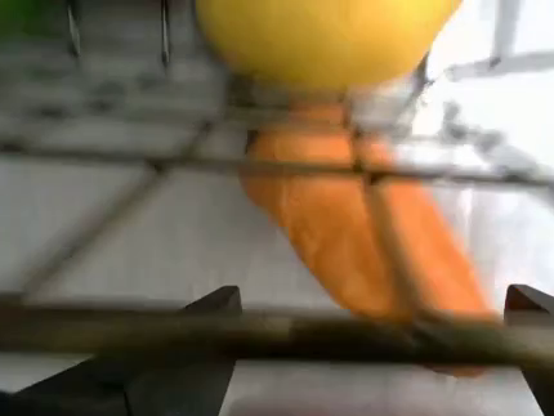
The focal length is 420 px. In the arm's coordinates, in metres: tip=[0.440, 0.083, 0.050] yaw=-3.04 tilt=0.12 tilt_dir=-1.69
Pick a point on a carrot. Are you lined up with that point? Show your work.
Carrot: pixel (361, 232)
Where the gripper would land: (366, 278)
Offset right in the image ≈ -0.003 m
Offset up in the image ≈ 0.014 m
Image right, in the arm's axes = (cos(yaw), sin(yaw)) = (cos(-3.04), sin(-3.04)) = (-0.995, -0.101)
Image up, in the arm's axes = (-sin(yaw), cos(yaw)) = (0.101, -0.995)
Move = offset right · image right + offset up · image up = -0.003 · (-0.995, -0.101) + 0.014 · (0.101, -0.995) = (0.004, -0.014) m
Goal = tip + move = (0.440, 0.083) + (0.004, -0.014) = (0.444, 0.069) m
Length of the move = √(0.004² + (-0.014)²) = 0.015 m
Lined up (within 0.02 m)? 0.015 < 0.02, so yes
